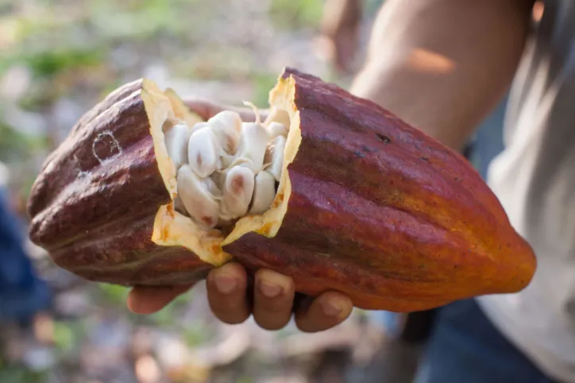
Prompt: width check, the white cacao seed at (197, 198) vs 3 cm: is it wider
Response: nope

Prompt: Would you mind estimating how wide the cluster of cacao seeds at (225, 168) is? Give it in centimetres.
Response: 4.7 cm

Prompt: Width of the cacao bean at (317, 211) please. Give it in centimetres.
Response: 7.9 cm

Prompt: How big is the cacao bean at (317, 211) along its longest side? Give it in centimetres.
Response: 19.9 cm

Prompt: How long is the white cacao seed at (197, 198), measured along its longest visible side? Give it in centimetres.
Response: 2.7 cm

